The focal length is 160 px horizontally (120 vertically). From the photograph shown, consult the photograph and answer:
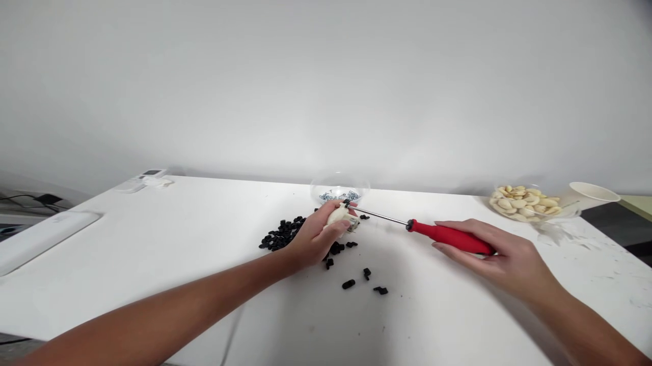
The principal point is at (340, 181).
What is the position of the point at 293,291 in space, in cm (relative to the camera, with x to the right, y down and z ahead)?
(-7.1, 22.3, 24.4)

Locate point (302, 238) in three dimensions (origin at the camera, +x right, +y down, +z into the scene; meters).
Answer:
(-0.055, 0.114, 0.239)

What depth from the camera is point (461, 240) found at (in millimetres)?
223

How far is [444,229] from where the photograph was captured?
0.230 meters

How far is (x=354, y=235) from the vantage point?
0.324 metres

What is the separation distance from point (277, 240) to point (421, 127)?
0.558 m

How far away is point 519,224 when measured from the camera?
1.143 feet

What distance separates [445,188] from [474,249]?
341 mm

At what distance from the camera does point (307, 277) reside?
0.262 m

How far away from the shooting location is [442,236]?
0.232 meters

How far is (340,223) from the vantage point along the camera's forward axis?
23.6 cm

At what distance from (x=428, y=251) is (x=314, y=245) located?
0.735ft

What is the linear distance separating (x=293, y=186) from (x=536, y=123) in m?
0.726

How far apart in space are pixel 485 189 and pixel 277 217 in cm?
62.7

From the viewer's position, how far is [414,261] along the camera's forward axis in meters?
0.284

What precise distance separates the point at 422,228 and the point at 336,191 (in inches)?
9.39

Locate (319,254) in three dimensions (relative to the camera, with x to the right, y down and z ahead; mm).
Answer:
(-28, 138, 227)

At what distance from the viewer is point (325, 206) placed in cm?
27.2
